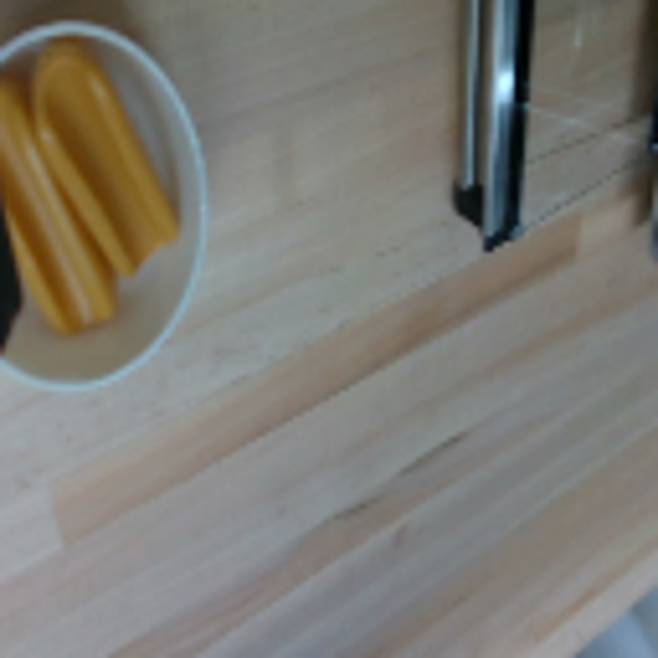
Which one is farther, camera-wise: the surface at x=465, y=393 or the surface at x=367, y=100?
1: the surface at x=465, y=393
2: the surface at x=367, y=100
1
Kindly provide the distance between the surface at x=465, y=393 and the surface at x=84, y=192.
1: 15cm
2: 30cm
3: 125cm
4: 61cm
2
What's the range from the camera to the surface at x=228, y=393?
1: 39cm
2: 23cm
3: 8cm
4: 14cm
1
